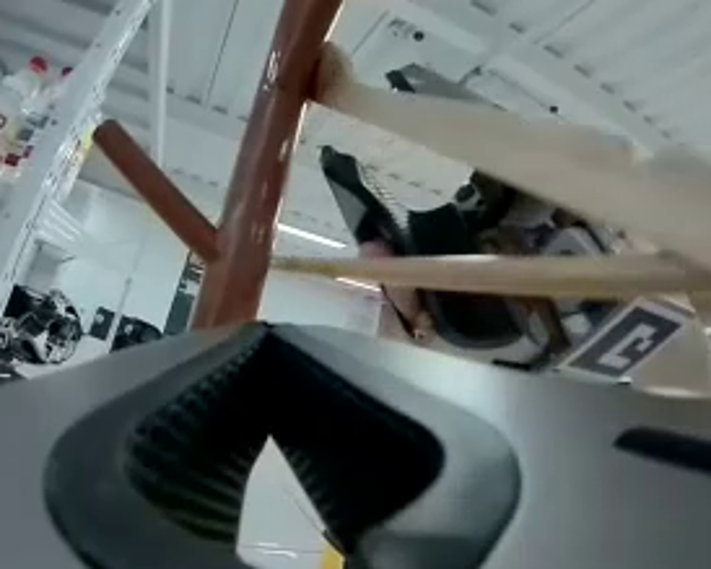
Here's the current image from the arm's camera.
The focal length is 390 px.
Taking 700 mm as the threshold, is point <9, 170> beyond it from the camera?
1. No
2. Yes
1
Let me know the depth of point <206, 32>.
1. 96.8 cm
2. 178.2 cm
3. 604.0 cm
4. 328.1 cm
2
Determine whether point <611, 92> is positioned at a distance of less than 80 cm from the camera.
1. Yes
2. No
2
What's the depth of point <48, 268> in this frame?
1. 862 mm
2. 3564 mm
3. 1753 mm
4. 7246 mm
3
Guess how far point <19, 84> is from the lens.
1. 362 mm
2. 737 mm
1
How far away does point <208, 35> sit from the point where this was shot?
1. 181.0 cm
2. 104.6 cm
1
